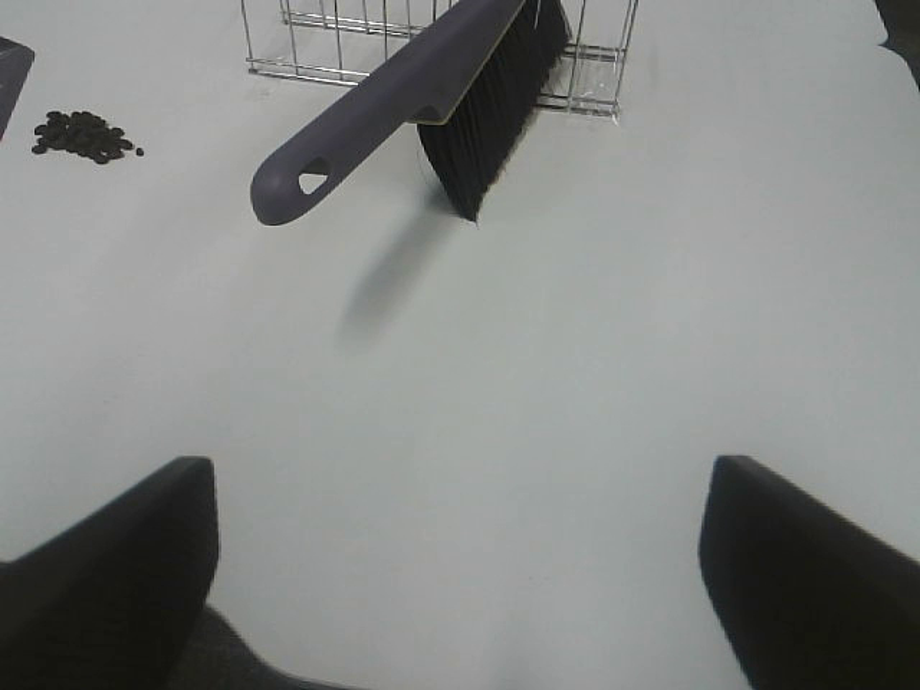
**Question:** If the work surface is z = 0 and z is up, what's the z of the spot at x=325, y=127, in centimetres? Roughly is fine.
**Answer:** 12 centimeters

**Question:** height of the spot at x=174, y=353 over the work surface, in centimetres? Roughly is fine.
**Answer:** 0 centimeters

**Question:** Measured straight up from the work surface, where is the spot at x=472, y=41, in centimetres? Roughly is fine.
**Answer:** 10 centimeters

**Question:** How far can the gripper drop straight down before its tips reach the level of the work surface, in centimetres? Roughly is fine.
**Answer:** 23 centimeters

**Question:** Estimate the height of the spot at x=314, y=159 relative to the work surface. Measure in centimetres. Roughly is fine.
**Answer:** 12 centimeters

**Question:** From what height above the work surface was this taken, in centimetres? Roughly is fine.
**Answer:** 35 centimeters

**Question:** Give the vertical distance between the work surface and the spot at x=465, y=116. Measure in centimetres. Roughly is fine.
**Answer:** 6 centimeters

